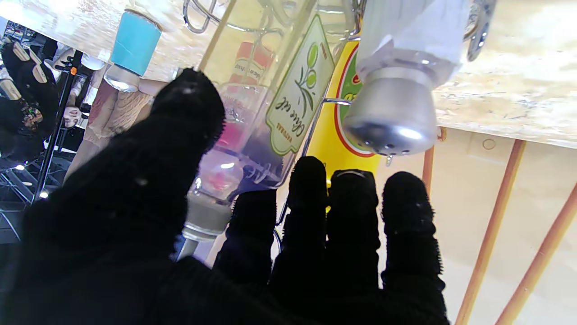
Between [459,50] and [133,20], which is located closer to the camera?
[459,50]

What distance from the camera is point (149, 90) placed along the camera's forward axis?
0.71 meters

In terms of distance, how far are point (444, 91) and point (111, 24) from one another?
44.8cm

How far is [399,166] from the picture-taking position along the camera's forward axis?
0.37 m

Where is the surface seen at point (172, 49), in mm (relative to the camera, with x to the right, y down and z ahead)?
(-178, -183, 384)

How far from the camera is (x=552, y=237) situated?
0.27 metres

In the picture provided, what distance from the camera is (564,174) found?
276 millimetres

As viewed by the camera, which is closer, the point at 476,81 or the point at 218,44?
the point at 218,44

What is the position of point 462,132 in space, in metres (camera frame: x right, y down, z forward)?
(0.243, -0.047, 0.337)

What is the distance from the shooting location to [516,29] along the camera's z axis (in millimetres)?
139

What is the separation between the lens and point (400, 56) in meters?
0.09

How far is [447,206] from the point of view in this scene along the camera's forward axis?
0.33m

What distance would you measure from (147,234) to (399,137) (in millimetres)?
85

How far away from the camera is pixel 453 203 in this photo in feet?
1.07

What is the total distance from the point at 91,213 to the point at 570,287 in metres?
0.42

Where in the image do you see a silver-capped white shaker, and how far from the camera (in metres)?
(401, 90), 0.092 metres

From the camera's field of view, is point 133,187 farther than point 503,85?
No

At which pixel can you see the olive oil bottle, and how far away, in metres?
(270,104), 0.099 metres

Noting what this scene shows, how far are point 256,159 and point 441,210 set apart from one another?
327mm
